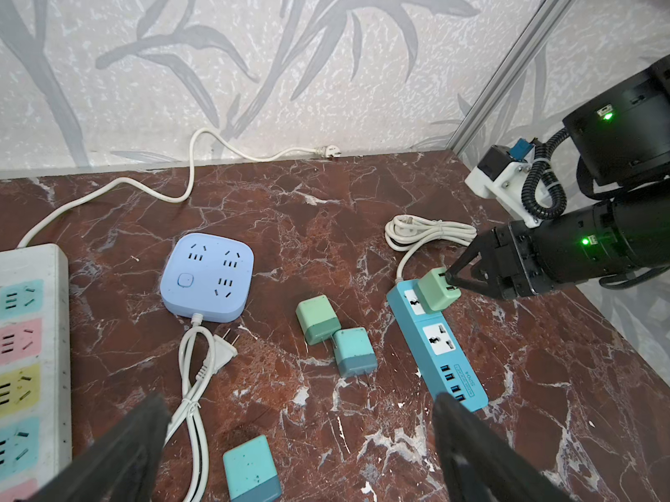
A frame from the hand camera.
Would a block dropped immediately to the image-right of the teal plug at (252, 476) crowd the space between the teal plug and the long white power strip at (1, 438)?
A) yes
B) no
B
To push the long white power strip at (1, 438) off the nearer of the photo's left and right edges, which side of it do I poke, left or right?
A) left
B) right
B
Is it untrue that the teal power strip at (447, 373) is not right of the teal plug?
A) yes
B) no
A
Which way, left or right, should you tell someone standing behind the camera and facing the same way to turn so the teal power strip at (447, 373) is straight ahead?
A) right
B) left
A
